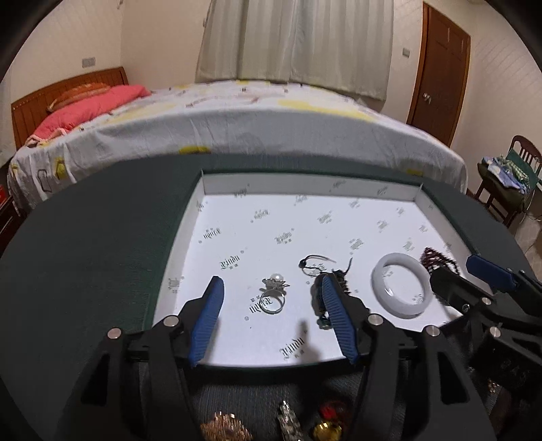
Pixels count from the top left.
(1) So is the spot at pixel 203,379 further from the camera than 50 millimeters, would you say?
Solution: yes
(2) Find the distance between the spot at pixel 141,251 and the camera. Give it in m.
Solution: Around 0.183 meters.
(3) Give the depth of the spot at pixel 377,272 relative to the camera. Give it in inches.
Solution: About 6.6 inches from the camera.
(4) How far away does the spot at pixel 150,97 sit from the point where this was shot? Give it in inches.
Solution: Somewhere near 37.1 inches.
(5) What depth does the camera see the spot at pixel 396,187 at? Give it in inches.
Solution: The camera is 10.4 inches from the spot at pixel 396,187.
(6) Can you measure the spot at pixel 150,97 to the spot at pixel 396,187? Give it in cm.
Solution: The distance is about 139.9 centimeters.
